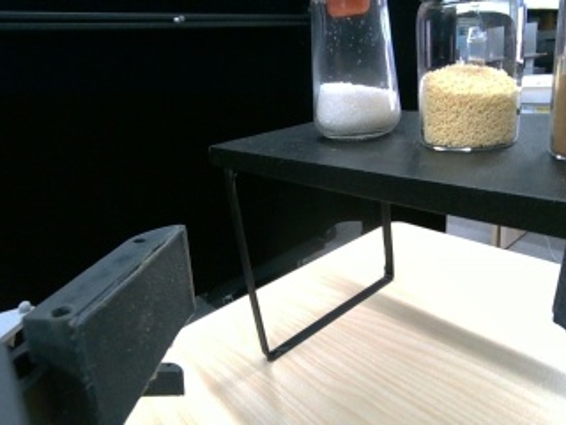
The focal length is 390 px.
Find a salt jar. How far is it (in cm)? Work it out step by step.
Pixel: (356, 85)
Endpoints: (314, 70), (393, 68)
Span in pixels = √((393 - 314)² + (70 - 68)²) = 79 px
Physical span ≈ 5.7 cm
Distance = focal length × physical span / span in pixels = 390 × 5.7 / 79 = 28.1 cm
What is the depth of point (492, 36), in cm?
20.2
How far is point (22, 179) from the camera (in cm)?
97.2
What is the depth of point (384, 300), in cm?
46.9
